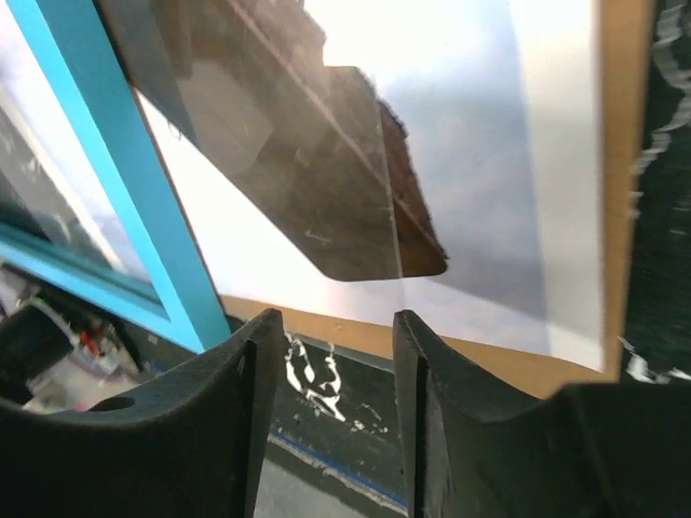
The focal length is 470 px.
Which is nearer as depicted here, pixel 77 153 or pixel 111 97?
pixel 111 97

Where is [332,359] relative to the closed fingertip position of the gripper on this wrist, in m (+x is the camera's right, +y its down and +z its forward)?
(-0.004, 0.034, 0.095)

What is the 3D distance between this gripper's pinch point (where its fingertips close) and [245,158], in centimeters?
7.4

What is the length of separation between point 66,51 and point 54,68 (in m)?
0.011

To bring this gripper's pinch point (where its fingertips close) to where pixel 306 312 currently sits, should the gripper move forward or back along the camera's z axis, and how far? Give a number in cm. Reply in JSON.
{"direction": "forward", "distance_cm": 7.1}

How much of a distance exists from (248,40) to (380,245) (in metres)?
0.079

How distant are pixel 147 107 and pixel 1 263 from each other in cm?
41.2

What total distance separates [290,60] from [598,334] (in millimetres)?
124

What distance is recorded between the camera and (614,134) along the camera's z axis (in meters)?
0.105

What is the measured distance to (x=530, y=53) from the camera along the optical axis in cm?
10.5

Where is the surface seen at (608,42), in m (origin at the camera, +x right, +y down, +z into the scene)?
(0.055, -0.045, 0.096)

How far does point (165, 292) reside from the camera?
241 millimetres

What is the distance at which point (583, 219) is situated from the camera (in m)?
0.120

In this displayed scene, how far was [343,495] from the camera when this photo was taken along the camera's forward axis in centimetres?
35.5

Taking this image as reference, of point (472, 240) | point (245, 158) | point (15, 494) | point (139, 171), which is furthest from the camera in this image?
point (139, 171)

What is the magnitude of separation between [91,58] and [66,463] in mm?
174

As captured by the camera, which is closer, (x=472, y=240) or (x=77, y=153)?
(x=472, y=240)

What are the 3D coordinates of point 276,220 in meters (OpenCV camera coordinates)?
(-0.028, -0.016, 0.192)

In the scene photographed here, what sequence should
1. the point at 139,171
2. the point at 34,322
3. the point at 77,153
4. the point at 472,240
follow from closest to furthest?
1. the point at 472,240
2. the point at 139,171
3. the point at 77,153
4. the point at 34,322

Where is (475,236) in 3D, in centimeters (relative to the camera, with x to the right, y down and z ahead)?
(4.0, -0.7, 14.2)

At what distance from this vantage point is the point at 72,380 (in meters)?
0.657

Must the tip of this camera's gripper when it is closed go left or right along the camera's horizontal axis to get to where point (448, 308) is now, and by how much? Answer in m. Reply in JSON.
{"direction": "right", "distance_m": 0.040}

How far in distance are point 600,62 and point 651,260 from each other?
0.185ft

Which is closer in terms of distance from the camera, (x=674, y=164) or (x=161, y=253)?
(x=674, y=164)

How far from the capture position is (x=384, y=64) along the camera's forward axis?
12.6 cm

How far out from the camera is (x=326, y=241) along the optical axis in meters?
0.182

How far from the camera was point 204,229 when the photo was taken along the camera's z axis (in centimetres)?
22.6
